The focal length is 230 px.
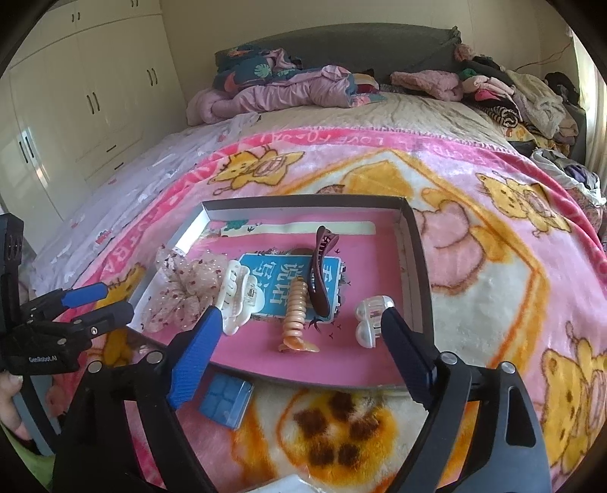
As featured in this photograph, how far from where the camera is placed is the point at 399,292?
0.217 metres

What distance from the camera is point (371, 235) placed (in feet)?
0.926

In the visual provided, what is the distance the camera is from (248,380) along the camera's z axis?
0.514 feet

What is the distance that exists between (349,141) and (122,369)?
0.603 meters

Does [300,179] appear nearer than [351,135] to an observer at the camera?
Yes

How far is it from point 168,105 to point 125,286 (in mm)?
2701

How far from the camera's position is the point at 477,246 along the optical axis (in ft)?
0.779

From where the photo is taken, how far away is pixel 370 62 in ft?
4.256

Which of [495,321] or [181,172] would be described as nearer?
[495,321]

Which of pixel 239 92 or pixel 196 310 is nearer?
pixel 196 310

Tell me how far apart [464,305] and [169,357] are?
246 mm

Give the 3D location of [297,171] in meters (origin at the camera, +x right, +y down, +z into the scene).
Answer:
(-0.008, -0.151, 0.437)

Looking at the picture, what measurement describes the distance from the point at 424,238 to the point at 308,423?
0.245 meters

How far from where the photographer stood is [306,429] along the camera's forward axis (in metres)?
0.140

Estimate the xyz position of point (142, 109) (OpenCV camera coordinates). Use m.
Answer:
(-1.659, -1.463, 1.681)

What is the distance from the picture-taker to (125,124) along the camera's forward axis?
5.092 feet

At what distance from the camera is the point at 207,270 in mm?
217

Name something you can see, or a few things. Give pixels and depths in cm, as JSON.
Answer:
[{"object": "shallow grey-walled tray", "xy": [413, 265], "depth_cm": 22.0}, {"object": "pink cartoon-bear blanket", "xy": [493, 288], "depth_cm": 19.0}]
